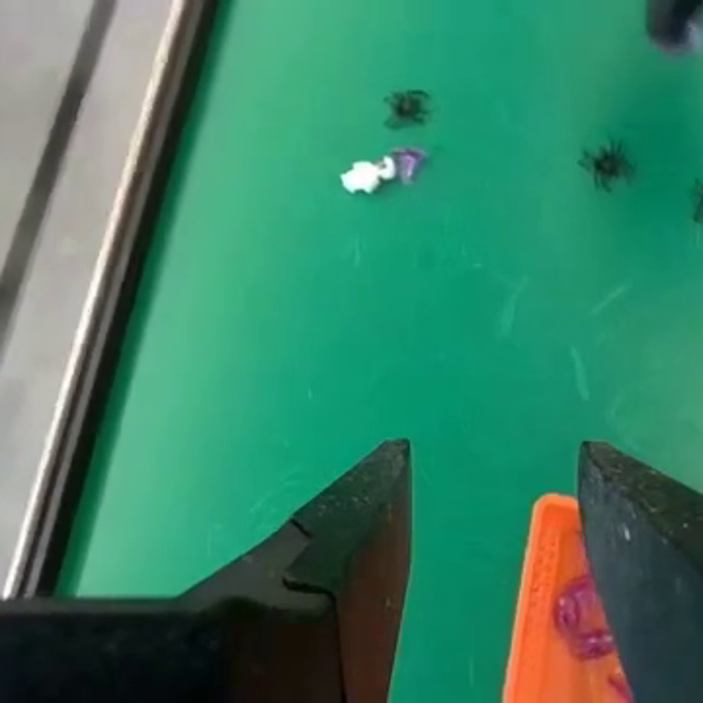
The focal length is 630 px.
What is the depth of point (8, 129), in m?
1.661
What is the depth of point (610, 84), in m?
0.406
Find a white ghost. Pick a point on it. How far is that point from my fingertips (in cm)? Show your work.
Where the fingertips would meet: at (497, 467), depth ~ 11.0 cm
White ghost: at (362, 178), depth ~ 42.5 cm
Forward = object depth - fingertip depth = 42.5 - 11.0 = 31.5 cm
Right of the fingertips ~ -6.2 cm
Down from the fingertips ~ -13.9 cm
Distance = sqrt(forward**2 + right**2 + down**2) = sqrt(31.5**2 + (-6.2)**2 + (-13.9)**2) = 35.0 cm
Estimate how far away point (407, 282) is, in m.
0.410
